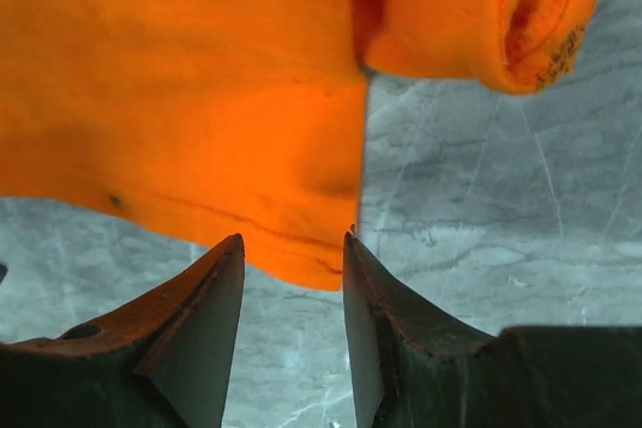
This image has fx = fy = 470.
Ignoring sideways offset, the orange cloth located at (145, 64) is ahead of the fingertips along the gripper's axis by 4.7 cm.
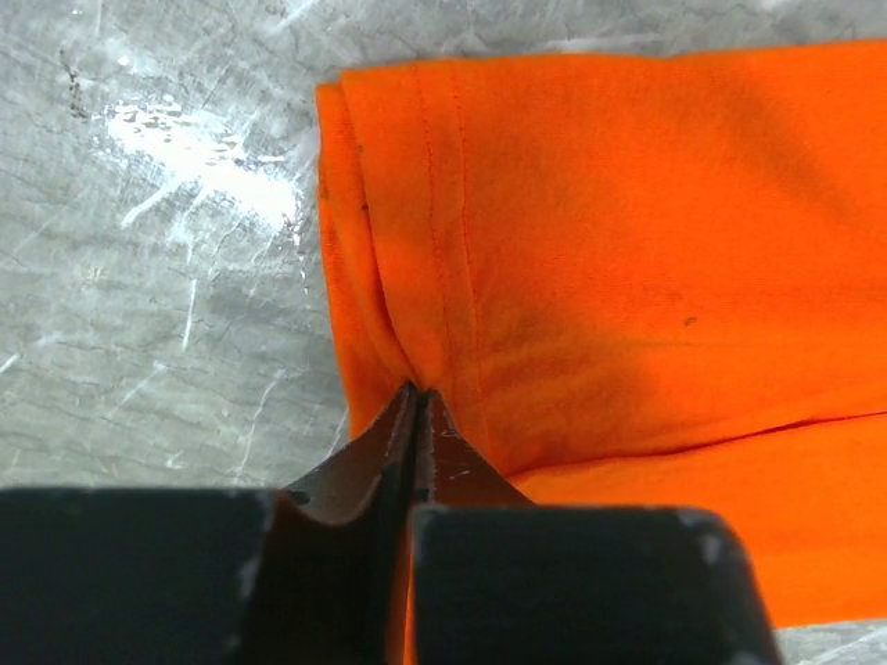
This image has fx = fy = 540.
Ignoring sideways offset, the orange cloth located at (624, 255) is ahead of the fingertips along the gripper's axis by 2.1 cm.
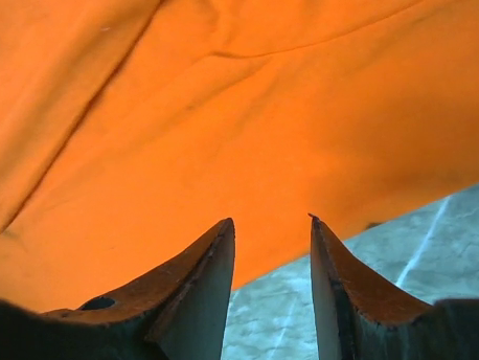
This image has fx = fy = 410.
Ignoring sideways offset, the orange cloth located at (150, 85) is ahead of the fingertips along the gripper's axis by 8.2 cm.
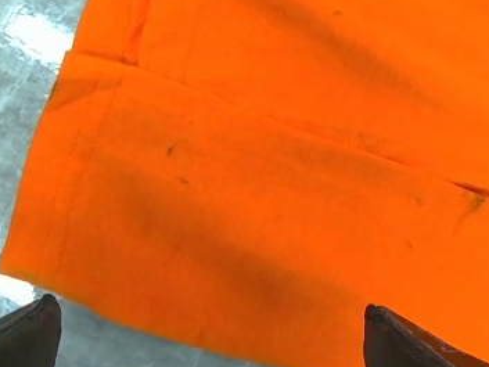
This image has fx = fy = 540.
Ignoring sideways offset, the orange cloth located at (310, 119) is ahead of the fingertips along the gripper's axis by 10.4 cm.
